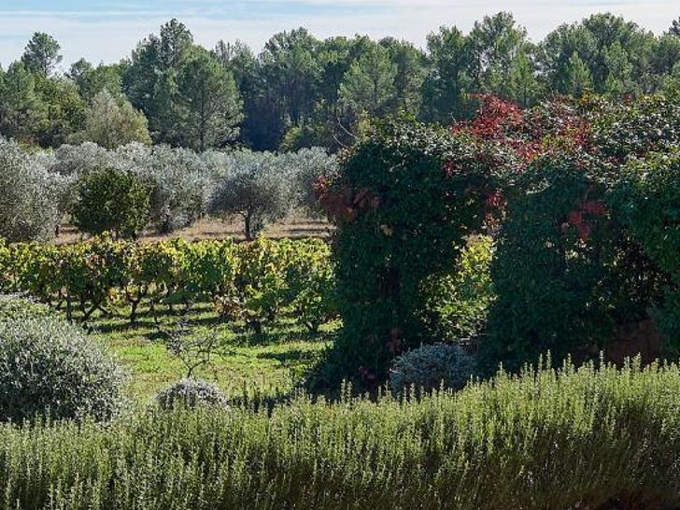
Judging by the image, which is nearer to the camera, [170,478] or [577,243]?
[170,478]

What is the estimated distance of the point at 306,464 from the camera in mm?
5447

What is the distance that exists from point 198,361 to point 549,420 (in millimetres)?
7782

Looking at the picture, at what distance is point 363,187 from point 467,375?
2.36m

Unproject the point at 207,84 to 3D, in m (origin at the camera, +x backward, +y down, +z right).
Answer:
(-60.27, -9.82, -7.63)

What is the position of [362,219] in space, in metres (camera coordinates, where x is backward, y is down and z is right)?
(-11.82, -0.40, 0.24)

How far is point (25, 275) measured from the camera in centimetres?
1700

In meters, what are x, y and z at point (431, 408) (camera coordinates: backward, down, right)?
(-6.03, 0.84, 0.49)

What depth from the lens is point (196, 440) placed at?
5477mm

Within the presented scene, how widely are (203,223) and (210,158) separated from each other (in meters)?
7.64

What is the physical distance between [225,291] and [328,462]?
513 inches

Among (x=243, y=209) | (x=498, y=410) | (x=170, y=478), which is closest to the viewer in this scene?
(x=170, y=478)

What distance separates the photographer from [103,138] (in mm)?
51668

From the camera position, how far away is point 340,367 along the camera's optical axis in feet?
40.2

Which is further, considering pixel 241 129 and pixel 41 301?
pixel 241 129

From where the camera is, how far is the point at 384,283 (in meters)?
12.1

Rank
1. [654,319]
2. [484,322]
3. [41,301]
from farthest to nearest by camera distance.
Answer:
[41,301], [484,322], [654,319]

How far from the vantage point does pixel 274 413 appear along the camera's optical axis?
5754mm

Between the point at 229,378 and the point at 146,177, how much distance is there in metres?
19.2

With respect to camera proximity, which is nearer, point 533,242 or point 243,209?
point 533,242

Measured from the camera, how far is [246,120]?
256 feet

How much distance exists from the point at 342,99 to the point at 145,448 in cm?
6604

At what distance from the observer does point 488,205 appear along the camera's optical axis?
460 inches
